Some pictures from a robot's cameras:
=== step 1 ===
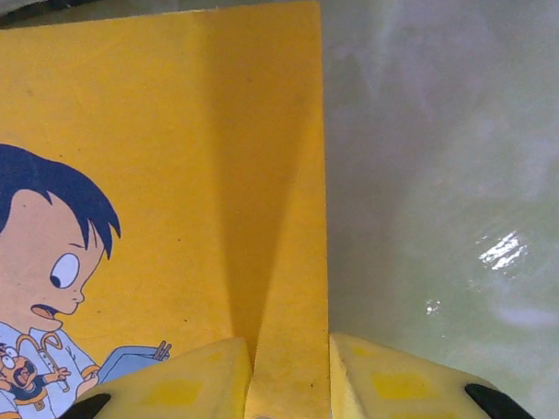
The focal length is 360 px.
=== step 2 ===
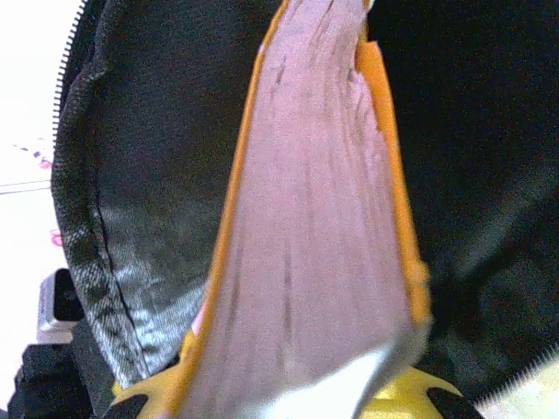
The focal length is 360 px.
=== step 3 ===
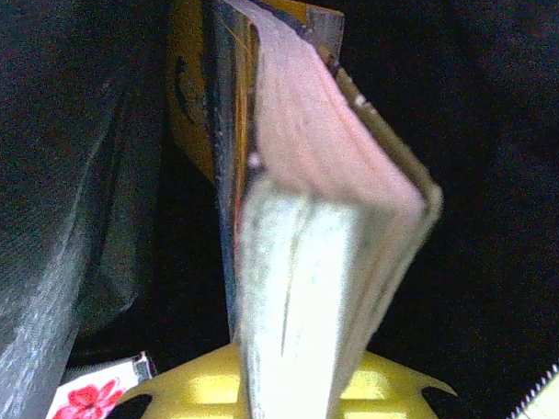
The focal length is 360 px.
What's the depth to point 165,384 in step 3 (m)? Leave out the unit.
0.067
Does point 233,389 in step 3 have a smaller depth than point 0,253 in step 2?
yes
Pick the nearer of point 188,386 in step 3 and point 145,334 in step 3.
point 188,386 in step 3
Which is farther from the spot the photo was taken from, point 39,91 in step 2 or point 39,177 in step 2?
point 39,177 in step 2
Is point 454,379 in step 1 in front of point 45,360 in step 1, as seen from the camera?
yes
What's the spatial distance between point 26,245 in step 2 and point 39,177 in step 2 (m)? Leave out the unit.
0.140
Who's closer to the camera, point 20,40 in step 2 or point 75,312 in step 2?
point 75,312 in step 2
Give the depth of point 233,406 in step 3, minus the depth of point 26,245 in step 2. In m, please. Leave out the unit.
-0.653
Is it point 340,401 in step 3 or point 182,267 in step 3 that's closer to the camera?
point 340,401 in step 3
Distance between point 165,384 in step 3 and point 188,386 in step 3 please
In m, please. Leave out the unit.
0.004
